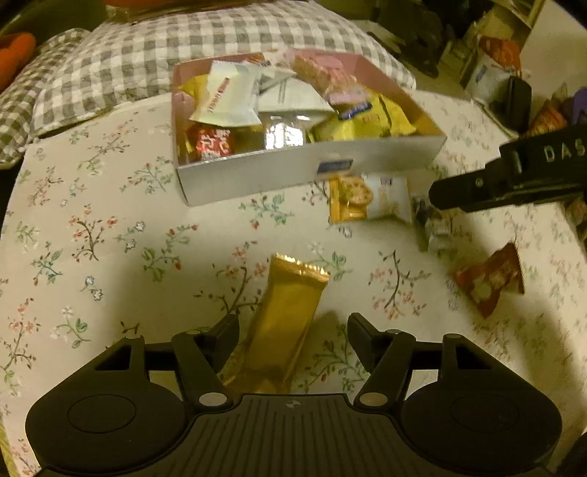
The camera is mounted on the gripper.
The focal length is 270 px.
distance camera point (x=96, y=109)
(in cm)
around 24.1 centimetres
Depth comparison between point (x=204, y=361) and point (x=84, y=348): which is farther?
point (x=84, y=348)
Estimate, in the real 3D scene, the distance from point (x=96, y=109) to point (x=378, y=300). (in cm)
around 38.1 centimetres
What depth would a depth sensor at the camera report for point (x=219, y=248), in cm?
around 19.5 centimetres
how much behind point (x=378, y=300) is point (x=364, y=180)
(in cm)
around 3.5 centimetres
How far from the camera would you say point (x=441, y=349) is, in cm?
around 8.1 centimetres
